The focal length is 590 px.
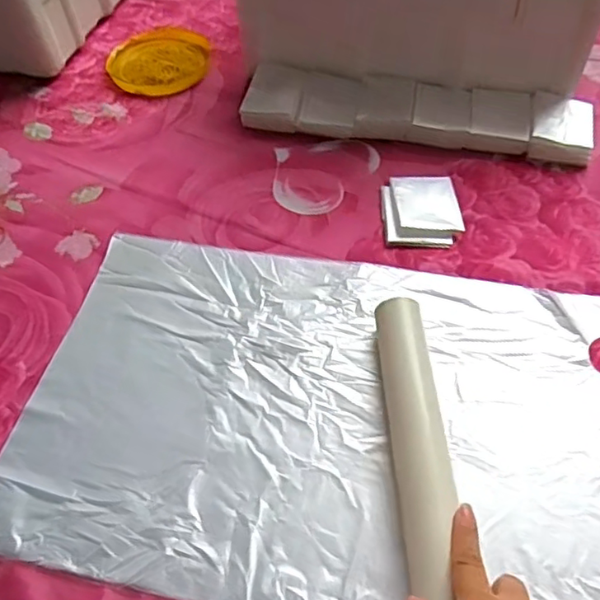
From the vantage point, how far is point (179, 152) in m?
0.67

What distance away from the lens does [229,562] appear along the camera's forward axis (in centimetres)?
40.7

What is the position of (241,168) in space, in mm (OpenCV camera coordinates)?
(-65, -145, 651)

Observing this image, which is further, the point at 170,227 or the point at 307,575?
the point at 170,227

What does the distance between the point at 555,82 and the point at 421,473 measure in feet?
1.53

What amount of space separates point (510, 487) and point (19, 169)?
1.949 feet

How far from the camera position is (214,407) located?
1.586 feet

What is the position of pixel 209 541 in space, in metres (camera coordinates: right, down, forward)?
(-0.064, 0.171, 0.417)

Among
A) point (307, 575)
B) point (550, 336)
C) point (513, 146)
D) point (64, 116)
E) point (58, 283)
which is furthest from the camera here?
point (64, 116)

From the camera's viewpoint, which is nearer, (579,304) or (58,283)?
(579,304)

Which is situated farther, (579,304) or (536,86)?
(536,86)

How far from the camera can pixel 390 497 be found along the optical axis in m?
0.42

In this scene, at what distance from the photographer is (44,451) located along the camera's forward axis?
1.526 ft

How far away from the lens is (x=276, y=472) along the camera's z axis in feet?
1.46

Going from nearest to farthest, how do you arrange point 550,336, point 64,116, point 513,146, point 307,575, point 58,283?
point 307,575 < point 550,336 < point 58,283 < point 513,146 < point 64,116

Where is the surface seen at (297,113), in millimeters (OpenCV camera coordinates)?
(-2, -212, 670)

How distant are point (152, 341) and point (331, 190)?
0.805 feet

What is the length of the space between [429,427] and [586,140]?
0.38 metres

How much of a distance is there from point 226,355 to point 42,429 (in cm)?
15.8

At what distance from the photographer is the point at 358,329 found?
0.52 metres

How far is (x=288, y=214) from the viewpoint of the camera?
60.8 centimetres

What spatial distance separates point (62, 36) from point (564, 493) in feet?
2.49

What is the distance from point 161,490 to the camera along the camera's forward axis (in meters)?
0.44
